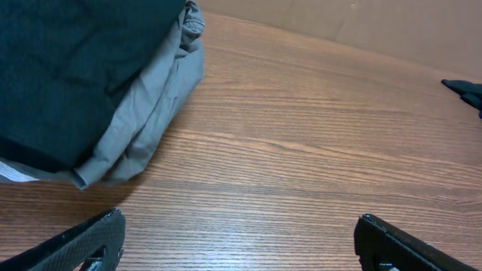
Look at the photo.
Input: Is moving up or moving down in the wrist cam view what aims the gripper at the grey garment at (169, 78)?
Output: up
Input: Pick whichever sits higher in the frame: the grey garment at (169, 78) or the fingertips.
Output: the grey garment at (169, 78)
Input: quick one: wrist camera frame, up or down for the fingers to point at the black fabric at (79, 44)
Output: up
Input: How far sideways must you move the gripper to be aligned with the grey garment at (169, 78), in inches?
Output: left: 2.5 inches
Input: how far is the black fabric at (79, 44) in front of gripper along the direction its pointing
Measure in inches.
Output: ~3.4 inches
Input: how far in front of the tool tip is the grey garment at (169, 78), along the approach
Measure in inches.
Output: ~5.6 inches
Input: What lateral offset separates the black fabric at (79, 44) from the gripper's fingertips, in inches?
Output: left: 3.8 inches
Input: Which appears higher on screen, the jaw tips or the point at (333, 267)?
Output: the jaw tips
